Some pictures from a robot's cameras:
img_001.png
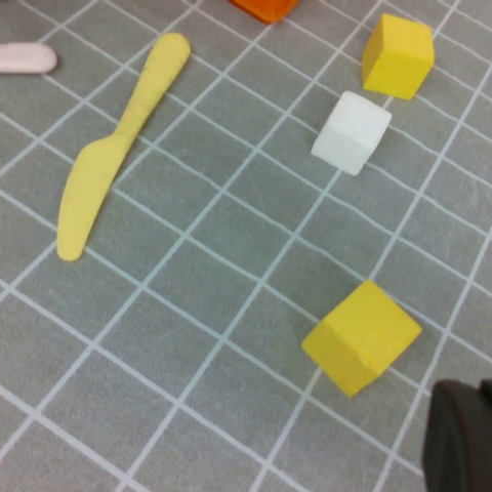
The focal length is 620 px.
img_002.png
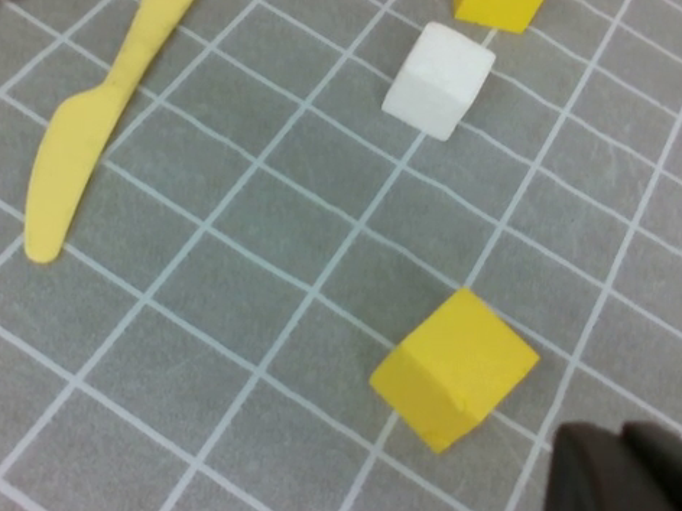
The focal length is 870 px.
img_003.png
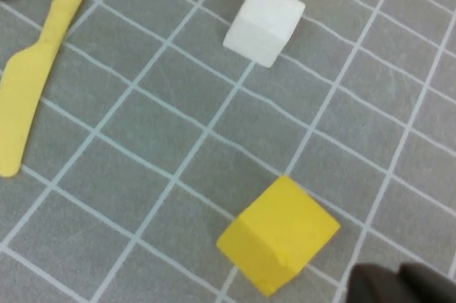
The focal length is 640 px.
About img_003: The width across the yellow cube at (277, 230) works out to 4.8 cm.
